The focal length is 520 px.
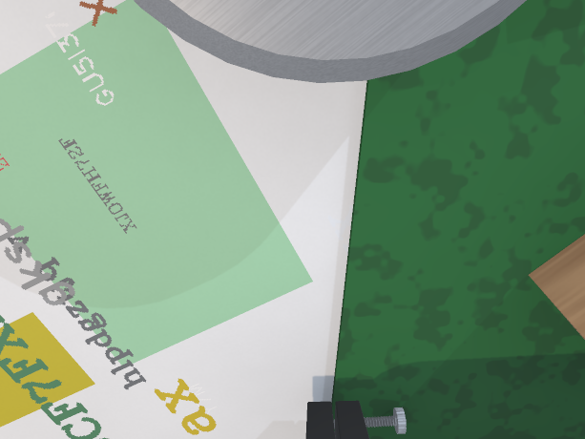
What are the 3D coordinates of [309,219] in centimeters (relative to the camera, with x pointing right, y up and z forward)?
(0.4, 0.0, 12.9)

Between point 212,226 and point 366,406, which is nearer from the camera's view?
point 212,226

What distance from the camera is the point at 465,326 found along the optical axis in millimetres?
141

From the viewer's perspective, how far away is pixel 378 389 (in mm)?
149

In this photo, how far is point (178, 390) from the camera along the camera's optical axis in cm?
15.0

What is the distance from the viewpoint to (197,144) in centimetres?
12.0

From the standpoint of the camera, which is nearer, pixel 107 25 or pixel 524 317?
pixel 107 25

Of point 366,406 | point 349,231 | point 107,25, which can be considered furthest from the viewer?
point 366,406

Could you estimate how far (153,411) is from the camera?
0.501ft

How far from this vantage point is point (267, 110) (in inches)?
4.63

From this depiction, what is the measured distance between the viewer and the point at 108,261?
132 millimetres

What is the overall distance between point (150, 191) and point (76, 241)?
24 mm

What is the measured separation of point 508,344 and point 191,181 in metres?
0.098

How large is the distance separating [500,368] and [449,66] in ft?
0.288

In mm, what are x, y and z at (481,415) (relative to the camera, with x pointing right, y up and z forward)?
(57, -59, 155)

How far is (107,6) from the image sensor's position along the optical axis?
108mm

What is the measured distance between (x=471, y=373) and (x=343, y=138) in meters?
0.079
